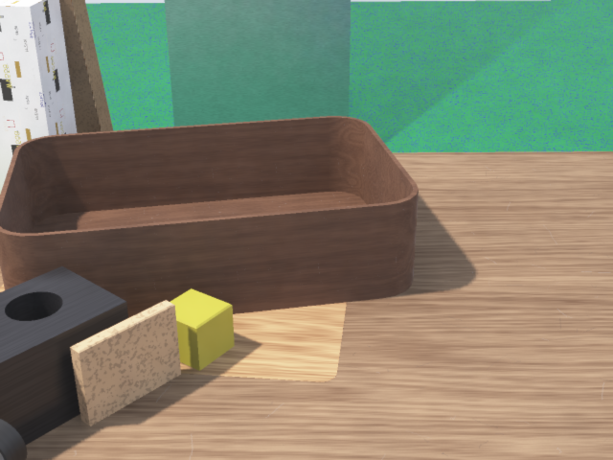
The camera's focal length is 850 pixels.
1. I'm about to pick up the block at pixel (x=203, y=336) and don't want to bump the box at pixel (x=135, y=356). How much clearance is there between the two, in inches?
0.3 inches
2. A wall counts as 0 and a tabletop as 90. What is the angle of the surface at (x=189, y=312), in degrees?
90°
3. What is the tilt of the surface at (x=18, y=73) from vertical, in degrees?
0°
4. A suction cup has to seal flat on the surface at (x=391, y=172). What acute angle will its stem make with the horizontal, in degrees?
0°
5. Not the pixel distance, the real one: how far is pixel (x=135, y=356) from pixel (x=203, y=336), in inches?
1.9 inches
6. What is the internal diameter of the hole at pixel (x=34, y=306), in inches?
1.3 inches
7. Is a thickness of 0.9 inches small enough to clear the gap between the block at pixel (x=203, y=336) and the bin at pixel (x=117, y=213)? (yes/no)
no
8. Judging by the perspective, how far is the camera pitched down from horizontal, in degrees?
26°
